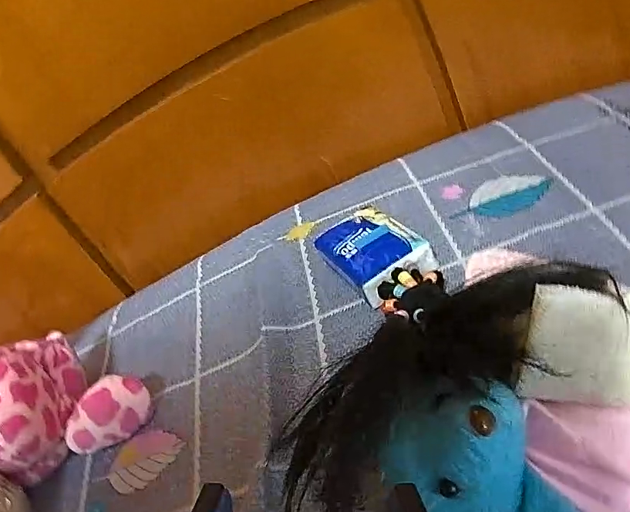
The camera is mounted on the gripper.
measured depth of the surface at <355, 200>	0.411 m
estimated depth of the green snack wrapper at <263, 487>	green snack wrapper not visible
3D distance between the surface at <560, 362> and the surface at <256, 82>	0.356 m
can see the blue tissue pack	1
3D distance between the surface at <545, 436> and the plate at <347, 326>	not in this picture
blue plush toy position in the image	<481, 471>
